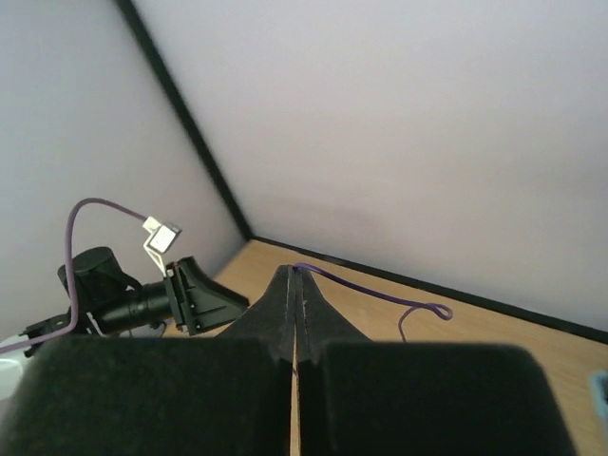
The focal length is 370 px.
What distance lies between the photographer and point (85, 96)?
76.5cm

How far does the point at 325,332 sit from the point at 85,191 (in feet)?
2.861

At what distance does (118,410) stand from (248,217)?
1.117 m

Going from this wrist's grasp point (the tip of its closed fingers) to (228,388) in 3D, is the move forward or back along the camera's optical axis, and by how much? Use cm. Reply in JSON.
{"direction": "back", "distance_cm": 11.7}

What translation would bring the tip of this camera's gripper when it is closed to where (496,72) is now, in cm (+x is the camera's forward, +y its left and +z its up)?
(32.2, -24.7, 21.9)

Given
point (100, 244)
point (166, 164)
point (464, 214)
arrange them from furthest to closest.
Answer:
1. point (166, 164)
2. point (100, 244)
3. point (464, 214)

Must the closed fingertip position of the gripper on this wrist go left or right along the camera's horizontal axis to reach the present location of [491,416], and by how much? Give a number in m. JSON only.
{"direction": "right", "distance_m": 0.020}

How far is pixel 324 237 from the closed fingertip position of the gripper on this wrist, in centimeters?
81.2

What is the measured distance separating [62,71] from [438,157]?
0.729 metres

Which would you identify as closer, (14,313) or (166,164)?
(14,313)

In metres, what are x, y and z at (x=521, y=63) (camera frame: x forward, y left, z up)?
(0.448, -0.261, 0.203)

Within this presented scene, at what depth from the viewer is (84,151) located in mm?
782

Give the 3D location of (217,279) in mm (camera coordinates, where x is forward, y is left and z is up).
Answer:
(1082, 259, -143)

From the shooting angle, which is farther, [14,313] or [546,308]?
[14,313]

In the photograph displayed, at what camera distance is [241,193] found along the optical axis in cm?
106.0

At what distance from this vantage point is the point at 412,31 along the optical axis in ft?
1.625

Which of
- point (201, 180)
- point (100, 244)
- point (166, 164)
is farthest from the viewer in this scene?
point (201, 180)

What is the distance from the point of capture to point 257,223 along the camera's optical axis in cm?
112.2

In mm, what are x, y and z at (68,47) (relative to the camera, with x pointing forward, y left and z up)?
(725, 467, 359)

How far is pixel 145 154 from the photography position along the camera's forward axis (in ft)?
2.926

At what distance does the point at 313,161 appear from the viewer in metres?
0.794

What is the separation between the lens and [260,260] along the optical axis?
3.534 feet

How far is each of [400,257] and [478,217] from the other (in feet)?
0.766

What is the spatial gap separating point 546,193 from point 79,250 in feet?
2.949

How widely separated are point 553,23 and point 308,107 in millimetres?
396

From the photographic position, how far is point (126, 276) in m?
0.511

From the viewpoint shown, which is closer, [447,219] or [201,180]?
[447,219]
